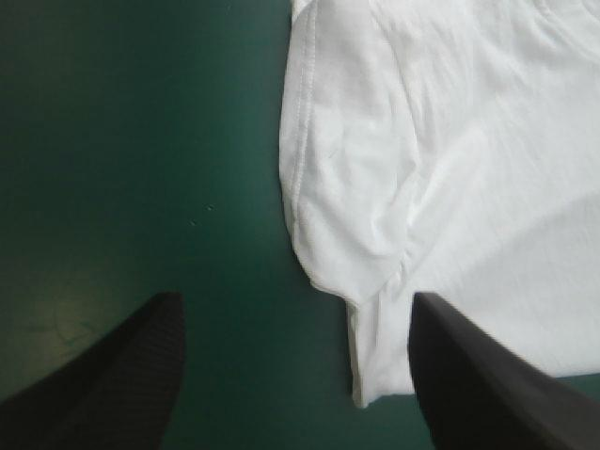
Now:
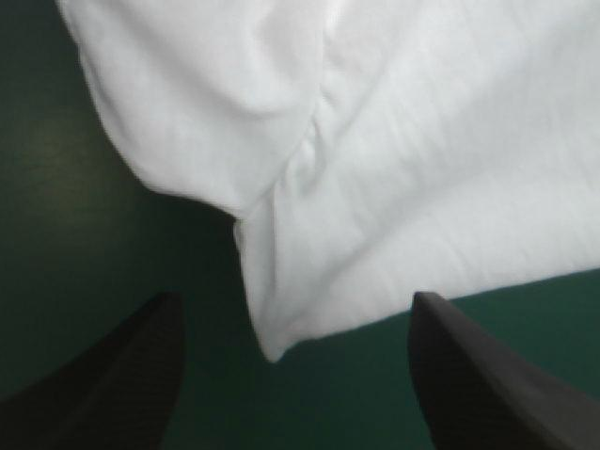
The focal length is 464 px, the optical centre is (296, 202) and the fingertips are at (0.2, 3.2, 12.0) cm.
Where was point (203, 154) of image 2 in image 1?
[347, 272]
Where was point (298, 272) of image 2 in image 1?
[386, 342]
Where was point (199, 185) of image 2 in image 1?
[343, 288]
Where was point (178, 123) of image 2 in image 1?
[338, 257]
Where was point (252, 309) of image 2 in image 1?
[359, 362]
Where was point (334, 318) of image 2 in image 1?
[401, 381]
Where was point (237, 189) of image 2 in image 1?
[360, 292]
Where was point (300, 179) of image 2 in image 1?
[392, 290]
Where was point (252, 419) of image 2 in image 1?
out of view
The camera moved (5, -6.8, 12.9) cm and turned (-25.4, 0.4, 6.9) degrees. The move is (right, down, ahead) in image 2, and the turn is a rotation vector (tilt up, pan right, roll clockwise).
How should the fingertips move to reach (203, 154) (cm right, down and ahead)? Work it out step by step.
In image 1: (347, 272)
Lens distortion: small
Corrected for the turn = (347, 272) rotated by (25.4, -0.4, -6.9) degrees = (341, 55)
Parallax in x = 341 − 203 = 138 px
Pixels from centre = 341 − 296 = 45 px
Depth = (focal length × move right − pixels from centre × move ahead) / parallax = (464 × 5 − 45 × 12.9) / 138 = (2320 − 580.5) / 138 = 1739.5 / 138 = 12.6 cm
Right of the camera = (x − centre x) × depth / focal length = (203 − 296) × 12.6 / 464 = -2.5 cm
Down from the camera = (y − centre y) × depth / focal length = (154 − 202) × 12.6 / 464 = -1.3 cm
From the fingertips = (right, down, depth) − fingertips = (-2.5, -1.3, 12.6) − (0.2, 3.2, 12.0) = (-2.7, -4.5, 0.6) cm
Between the fingers? no
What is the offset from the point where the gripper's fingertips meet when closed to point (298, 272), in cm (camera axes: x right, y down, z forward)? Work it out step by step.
In image 1: (386, 342)
Lens distortion: small
Corrected for the turn = (386, 342) rotated by (25.4, -0.4, -6.9) degrees = (384, 121)
Parallax in y = 121 − 272 = -151 px
Pixels from centre = 121 − 202 = -81 px
Depth = (focal length × move down − pixels from centre × move ahead) / parallax = (464 × (-6.8) − (-81) × 12.9) / (-151) = (-3155.2 − (-1044.9)) / (-151) = -2110.3 / (-151) = 14.0 cm
Right of the camera = (x − centre x) × depth / focal length = (298 − 296) × 14.0 / 464 = 0.1 cm
Down from the camera = (y − centre y) × depth / focal length = (272 − 202) × 14.0 / 464 = 2.1 cm
From the fingertips = (right, down, depth) − fingertips = (0.1, 2.1, 14.0) − (0.2, 3.2, 12.0) = (-0.1, -1.1, 2.0) cm
Between the fingers? no
